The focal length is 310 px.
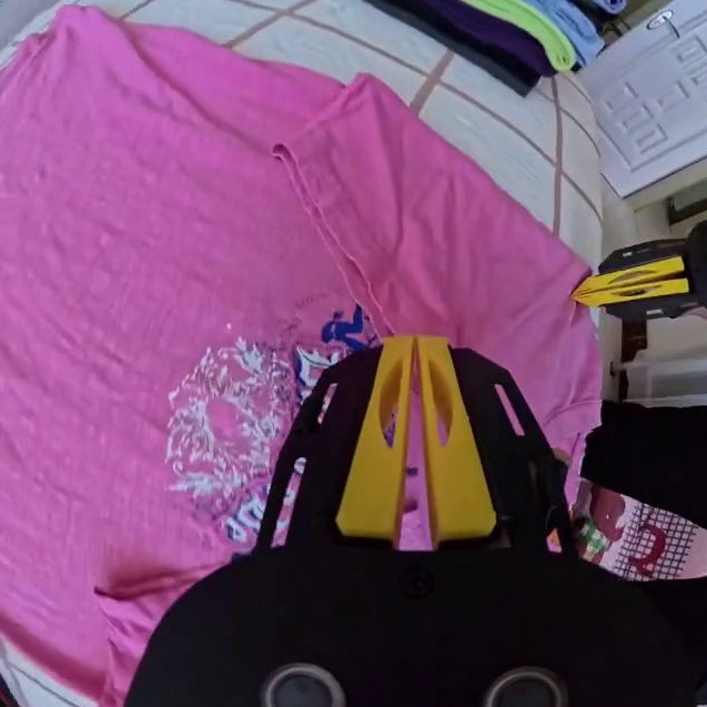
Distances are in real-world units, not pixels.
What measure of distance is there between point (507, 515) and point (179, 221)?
0.736 ft

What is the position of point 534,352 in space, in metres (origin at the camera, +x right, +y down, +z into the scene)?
(0.154, 0.000, 0.237)

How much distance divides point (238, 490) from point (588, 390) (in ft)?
1.070

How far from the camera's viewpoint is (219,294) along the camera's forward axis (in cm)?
18.0

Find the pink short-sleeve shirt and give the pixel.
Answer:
(91, 244)

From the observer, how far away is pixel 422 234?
0.214 meters

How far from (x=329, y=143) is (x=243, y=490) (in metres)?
0.241

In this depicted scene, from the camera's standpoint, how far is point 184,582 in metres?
0.143

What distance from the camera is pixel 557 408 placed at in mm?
244

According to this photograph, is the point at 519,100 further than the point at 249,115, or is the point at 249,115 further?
the point at 519,100

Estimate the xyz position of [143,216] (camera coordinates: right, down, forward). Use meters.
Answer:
(-0.141, -0.086, 0.170)

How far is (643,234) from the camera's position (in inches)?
65.50

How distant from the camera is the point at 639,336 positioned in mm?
1183

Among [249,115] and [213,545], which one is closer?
[213,545]

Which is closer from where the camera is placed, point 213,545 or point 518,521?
point 518,521

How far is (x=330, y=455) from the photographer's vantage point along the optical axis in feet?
0.259

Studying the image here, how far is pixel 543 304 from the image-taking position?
244 millimetres

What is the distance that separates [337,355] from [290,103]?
214 mm
